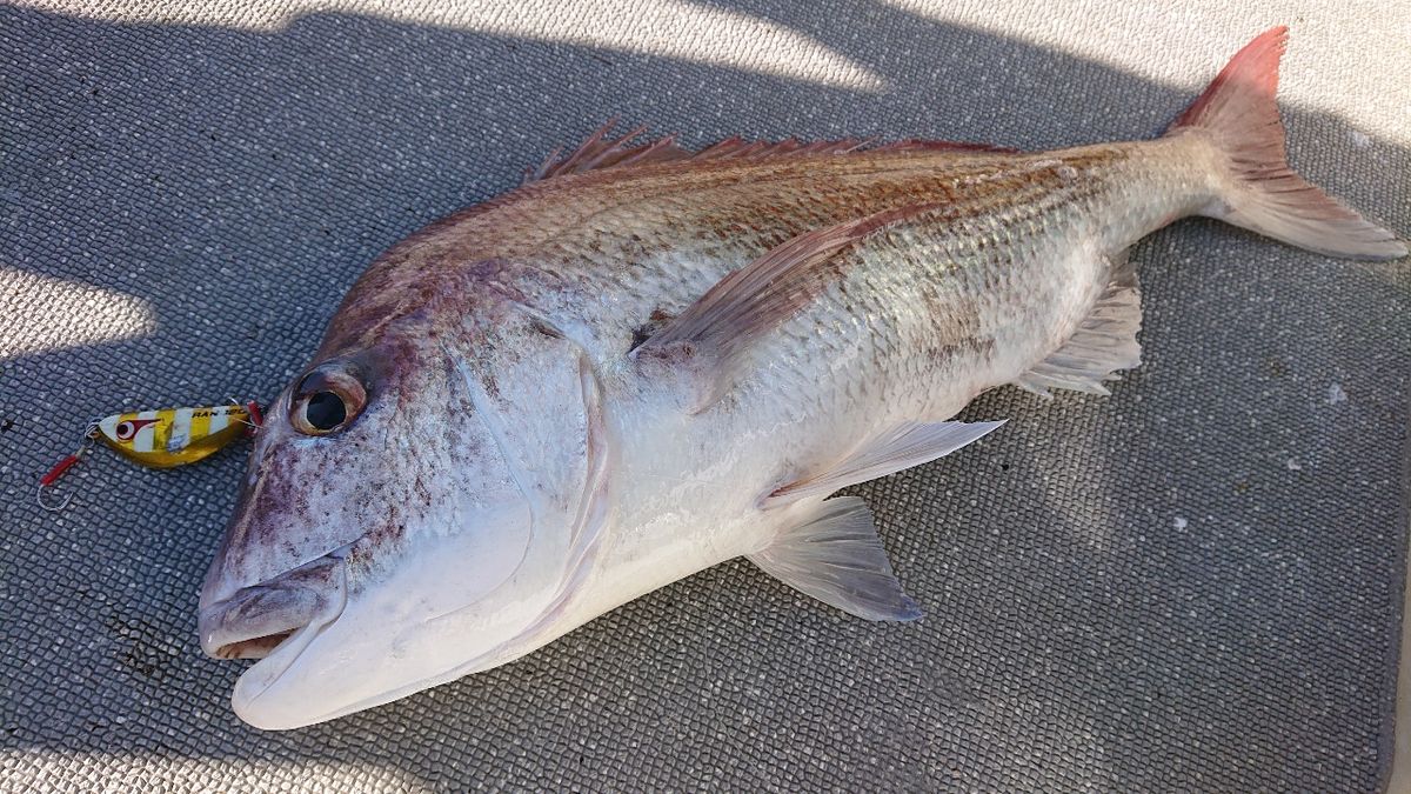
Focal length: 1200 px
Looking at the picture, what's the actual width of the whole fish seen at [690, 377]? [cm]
Maybe 25.5 cm.
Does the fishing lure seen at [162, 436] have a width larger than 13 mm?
Yes
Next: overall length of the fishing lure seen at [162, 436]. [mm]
My estimate is 124 mm.
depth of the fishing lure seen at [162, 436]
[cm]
65.7 cm or so.
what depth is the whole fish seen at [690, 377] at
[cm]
Somewhere near 57.2 cm.
